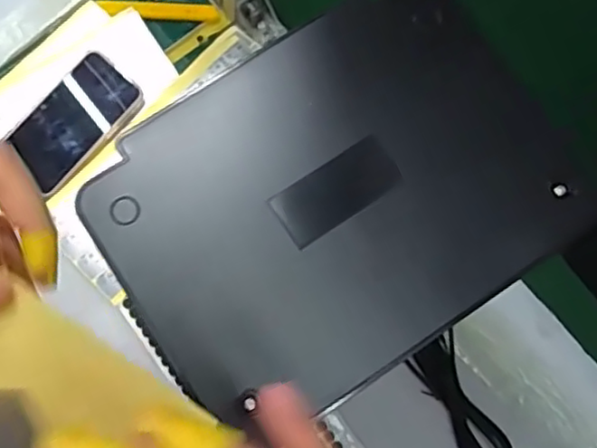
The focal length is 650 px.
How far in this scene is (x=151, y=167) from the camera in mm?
267

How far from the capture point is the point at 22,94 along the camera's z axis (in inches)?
24.71

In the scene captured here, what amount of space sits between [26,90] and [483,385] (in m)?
0.519

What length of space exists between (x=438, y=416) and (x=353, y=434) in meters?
0.078

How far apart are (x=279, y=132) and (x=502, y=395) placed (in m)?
0.426

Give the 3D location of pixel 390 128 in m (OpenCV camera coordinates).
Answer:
(0.039, -0.041, 0.283)

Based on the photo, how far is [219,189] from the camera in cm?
27.0

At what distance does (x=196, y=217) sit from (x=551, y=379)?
45.7 centimetres

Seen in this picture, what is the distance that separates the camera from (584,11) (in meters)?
0.862

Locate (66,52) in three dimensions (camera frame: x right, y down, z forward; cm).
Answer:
(-23.5, -17.4, 64.0)

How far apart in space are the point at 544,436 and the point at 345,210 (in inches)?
16.91

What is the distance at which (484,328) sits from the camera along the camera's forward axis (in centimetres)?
61.5

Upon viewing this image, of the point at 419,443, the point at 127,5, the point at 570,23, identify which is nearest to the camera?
the point at 419,443

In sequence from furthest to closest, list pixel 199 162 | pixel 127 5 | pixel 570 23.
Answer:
pixel 570 23
pixel 127 5
pixel 199 162

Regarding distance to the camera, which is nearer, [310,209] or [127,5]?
[310,209]

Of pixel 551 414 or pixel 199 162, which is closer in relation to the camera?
pixel 199 162

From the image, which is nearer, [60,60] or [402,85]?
[402,85]

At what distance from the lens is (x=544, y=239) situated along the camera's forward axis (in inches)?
10.92

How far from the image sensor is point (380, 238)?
27.3 cm

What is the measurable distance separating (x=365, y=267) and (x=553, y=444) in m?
0.425

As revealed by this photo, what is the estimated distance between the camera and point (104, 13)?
65.9 cm

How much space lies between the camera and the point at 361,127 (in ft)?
0.922

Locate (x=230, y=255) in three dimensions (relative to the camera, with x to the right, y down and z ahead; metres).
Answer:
(-0.029, 0.013, 0.269)
